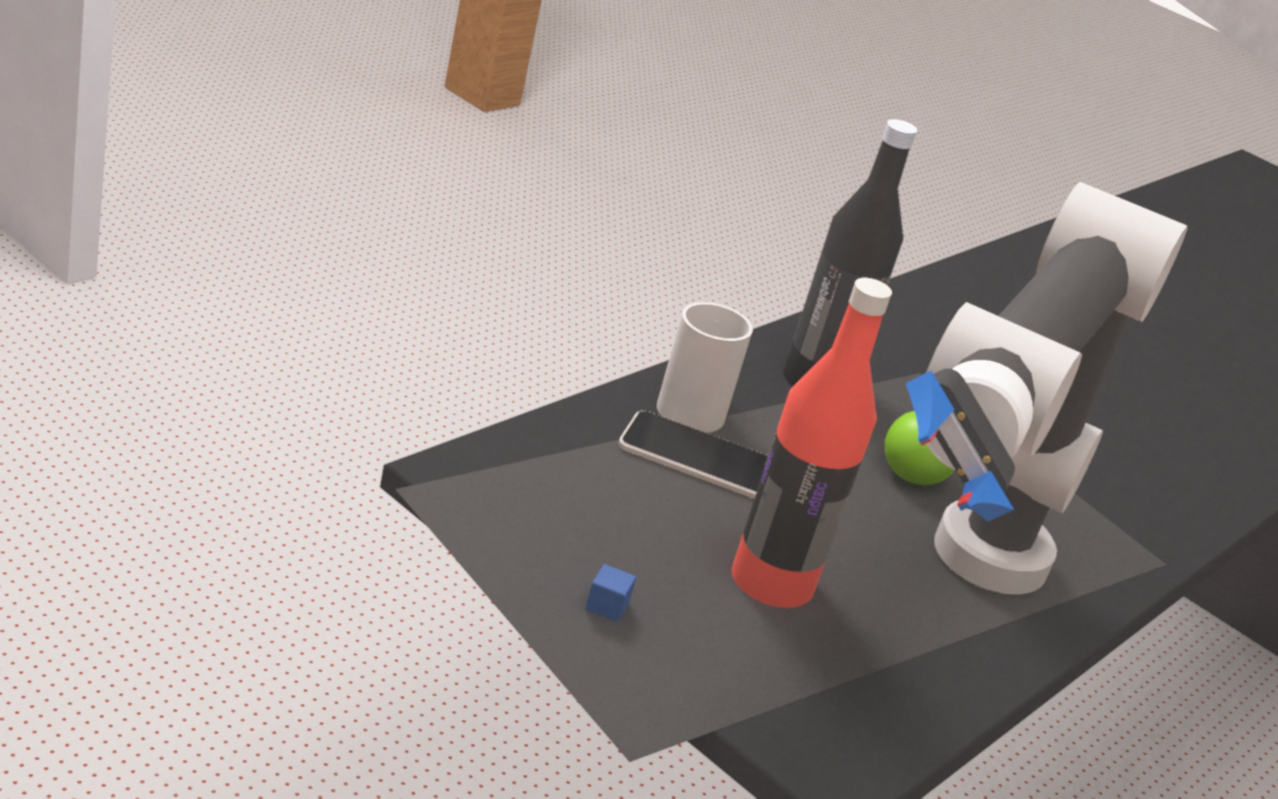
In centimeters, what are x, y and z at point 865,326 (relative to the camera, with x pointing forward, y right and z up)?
(134.8, 18.0, 5.9)

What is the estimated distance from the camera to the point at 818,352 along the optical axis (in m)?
1.765

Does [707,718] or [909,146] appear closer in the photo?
[707,718]

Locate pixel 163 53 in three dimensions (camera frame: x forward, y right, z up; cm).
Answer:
(364.6, -102.7, 74.7)

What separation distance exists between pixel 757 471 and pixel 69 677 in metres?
0.949

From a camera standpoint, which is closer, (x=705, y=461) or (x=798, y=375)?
(x=705, y=461)

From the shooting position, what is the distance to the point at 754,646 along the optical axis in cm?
141.5

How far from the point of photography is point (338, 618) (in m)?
2.252

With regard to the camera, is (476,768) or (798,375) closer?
(798,375)

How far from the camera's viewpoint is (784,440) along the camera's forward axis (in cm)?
140.3

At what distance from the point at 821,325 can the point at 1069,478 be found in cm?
35.5

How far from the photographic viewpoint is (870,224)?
5.550 ft

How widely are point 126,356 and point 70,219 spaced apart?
259mm

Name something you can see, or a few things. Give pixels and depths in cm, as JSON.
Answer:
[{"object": "phone", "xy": [694, 452], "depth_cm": 163.0}]

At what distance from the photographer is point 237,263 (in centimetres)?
297.2

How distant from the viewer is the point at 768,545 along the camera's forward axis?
1443 millimetres

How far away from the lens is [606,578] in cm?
139.8

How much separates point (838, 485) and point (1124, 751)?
3.927 feet
